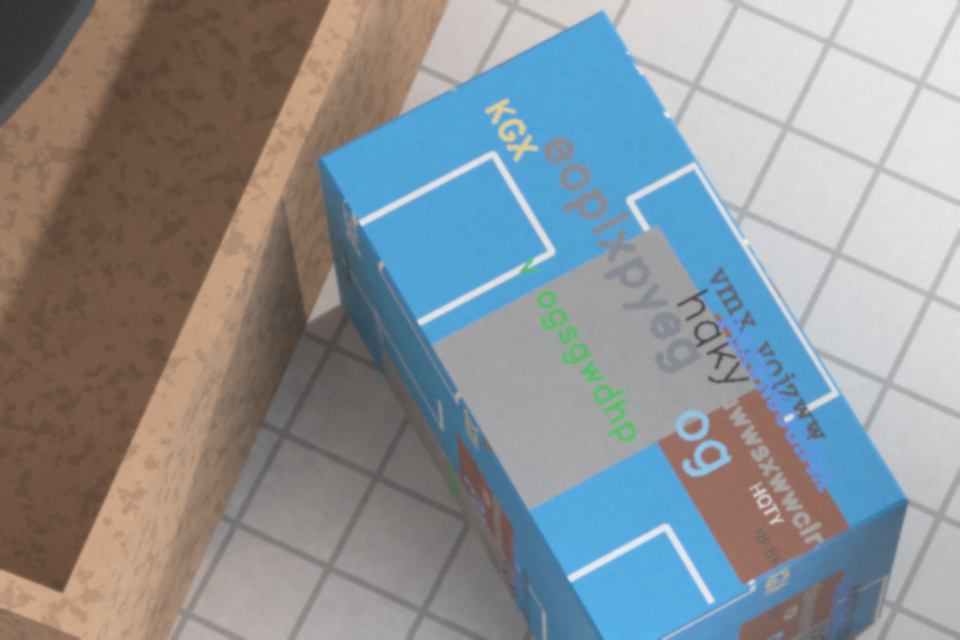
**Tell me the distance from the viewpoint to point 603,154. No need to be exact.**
781 millimeters

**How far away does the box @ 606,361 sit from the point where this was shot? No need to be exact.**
767 millimeters

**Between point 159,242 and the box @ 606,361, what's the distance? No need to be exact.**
133 millimeters

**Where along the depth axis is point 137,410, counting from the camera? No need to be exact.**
849 millimeters

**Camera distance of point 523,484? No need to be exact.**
759 millimeters

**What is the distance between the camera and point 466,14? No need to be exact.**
881 millimeters

